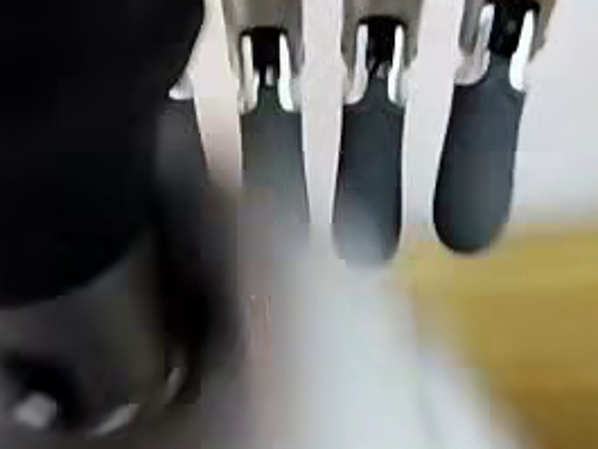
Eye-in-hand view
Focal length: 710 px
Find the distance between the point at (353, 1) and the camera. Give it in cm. Its depth is about 14.5 cm.
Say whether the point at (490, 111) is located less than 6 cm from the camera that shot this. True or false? False.
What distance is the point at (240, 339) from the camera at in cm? 10.1 cm, roughly.
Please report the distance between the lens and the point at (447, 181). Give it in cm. Approximately 14.9 cm.
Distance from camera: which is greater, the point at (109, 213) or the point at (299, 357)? The point at (299, 357), by depth.
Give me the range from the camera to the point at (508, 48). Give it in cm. Depth: 13.8 cm.
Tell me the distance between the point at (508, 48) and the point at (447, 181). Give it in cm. I'd say 2.8 cm.
